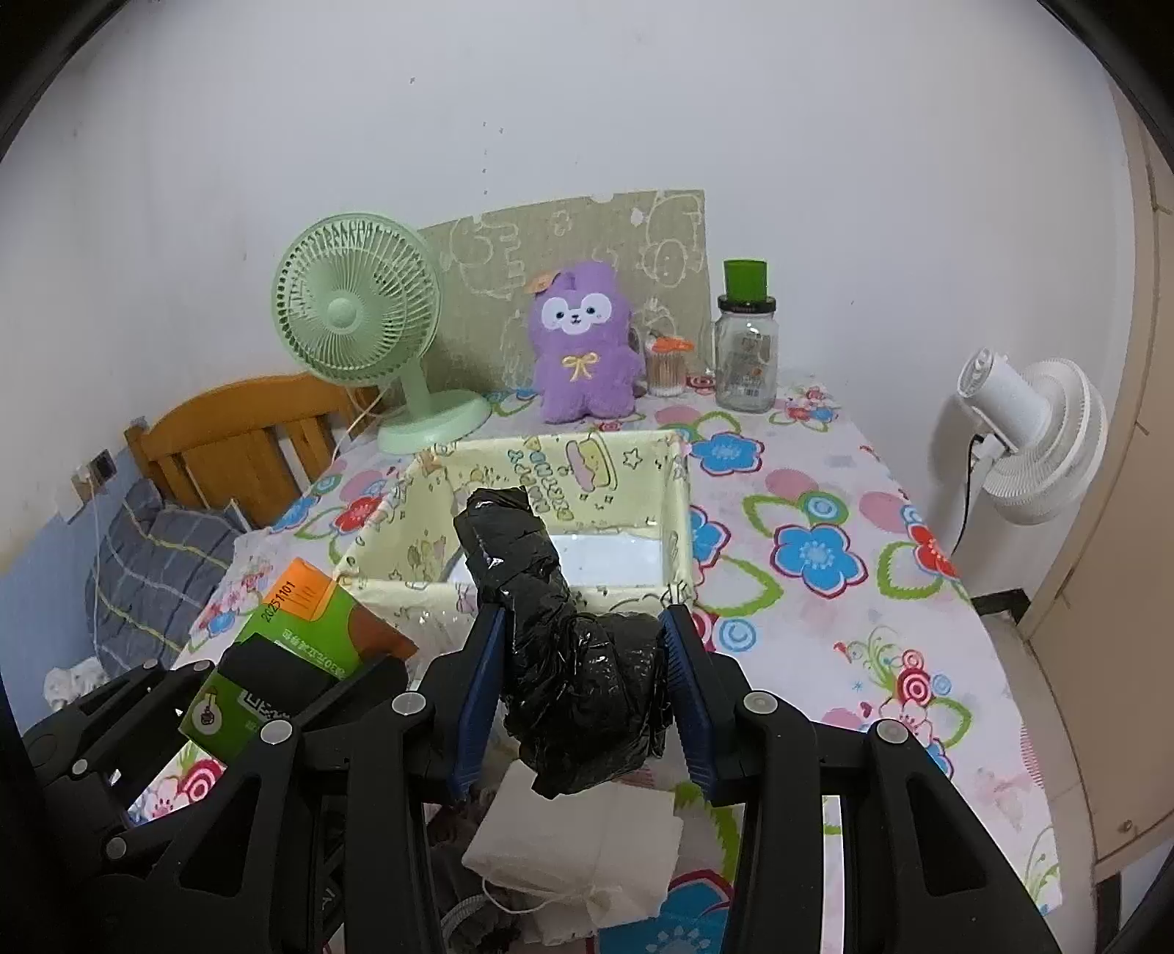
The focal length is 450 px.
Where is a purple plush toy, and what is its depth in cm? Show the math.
Pixel: (582, 344)
Opposite edges: (532, 345), (627, 337)
Size in pixels = sqrt((627 - 532)^2 + (345 - 337)^2) = 95 px
Physical size: about 12.1 cm
Depth = focal length * physical size / size in pixels = 450 * 12.1 / 95 = 57.3 cm
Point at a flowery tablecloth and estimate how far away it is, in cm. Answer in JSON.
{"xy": [807, 551], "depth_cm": 32.7}
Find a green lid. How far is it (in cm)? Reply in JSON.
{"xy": [746, 282], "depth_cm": 44.7}
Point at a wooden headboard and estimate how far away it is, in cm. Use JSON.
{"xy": [243, 434], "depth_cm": 75.9}
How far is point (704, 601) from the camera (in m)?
0.304
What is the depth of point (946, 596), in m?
0.258
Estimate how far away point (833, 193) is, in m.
0.456
